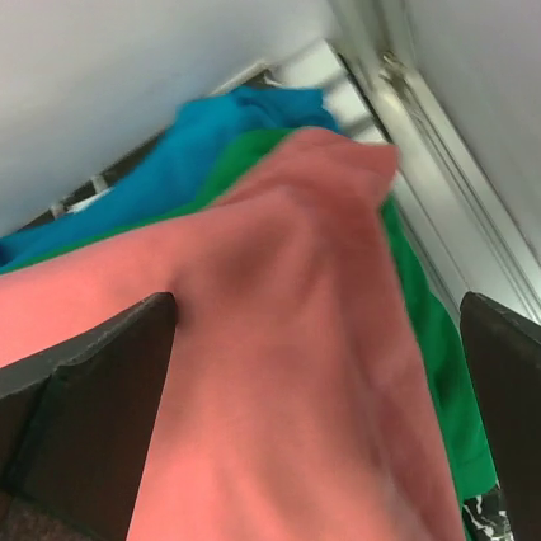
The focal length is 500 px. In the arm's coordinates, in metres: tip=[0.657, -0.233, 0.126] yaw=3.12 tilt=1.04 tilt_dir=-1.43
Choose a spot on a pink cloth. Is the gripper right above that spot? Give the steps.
Pink cloth: at (296, 432)
Going straight down, the gripper lands at: (322, 306)
Error right in the image ≈ -0.006 m
Error up in the image ≈ -0.037 m
Image right, in the arm's axes = (cos(yaw), sin(yaw)) = (cos(3.12), sin(3.12)) = (-1.000, 0.022)
Image up, in the arm's axes = (-sin(yaw), cos(yaw)) = (-0.022, -1.000)
Move = error right × image right + error up × image up = -0.006 × (-1.000, 0.022) + (-0.037) × (-0.022, -1.000) = (0.007, 0.037) m
Goal = tip + move = (0.657, -0.233) + (0.007, 0.037) = (0.664, -0.196) m
Distance to move = √(0.007² + 0.037²) = 0.038 m
Lined up (within 0.02 m)? 0.038 ≥ 0.02, so no
